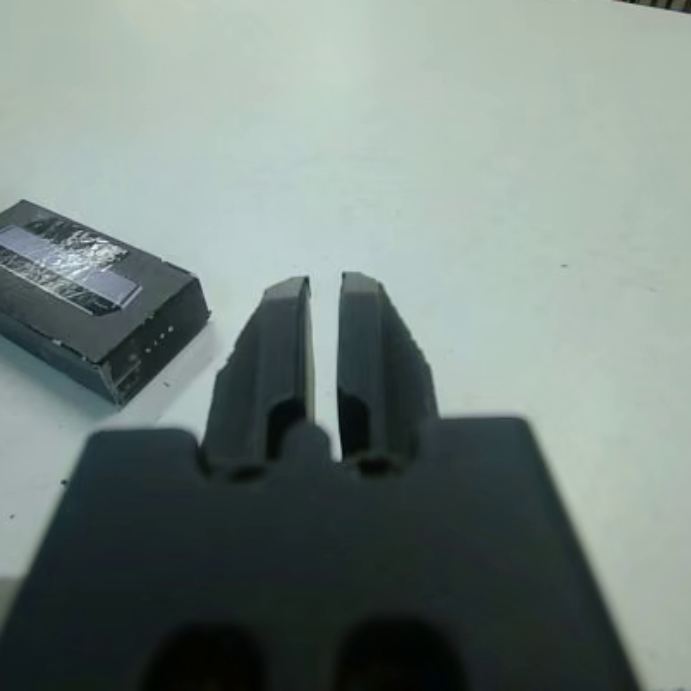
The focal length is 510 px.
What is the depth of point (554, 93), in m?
0.370
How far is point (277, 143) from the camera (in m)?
0.326
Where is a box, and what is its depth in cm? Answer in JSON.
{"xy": [105, 311], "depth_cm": 19.3}
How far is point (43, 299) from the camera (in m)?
0.200
